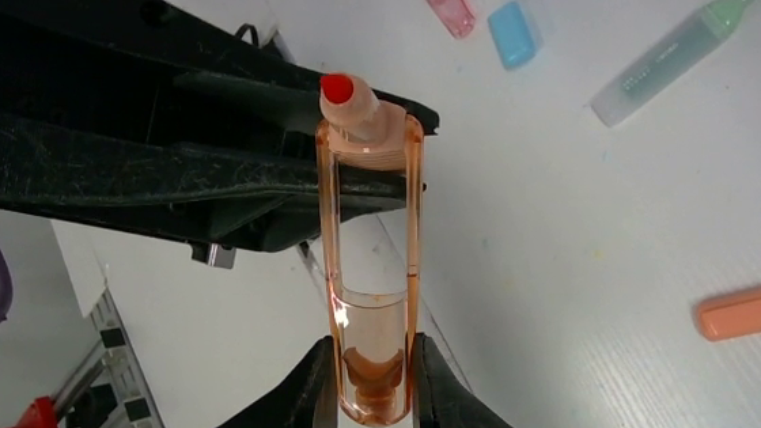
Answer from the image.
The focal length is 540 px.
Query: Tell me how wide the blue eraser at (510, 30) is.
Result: approx. 2.5 cm
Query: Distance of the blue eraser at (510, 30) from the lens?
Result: approx. 36.6 cm
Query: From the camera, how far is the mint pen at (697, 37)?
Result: approx. 30.3 cm
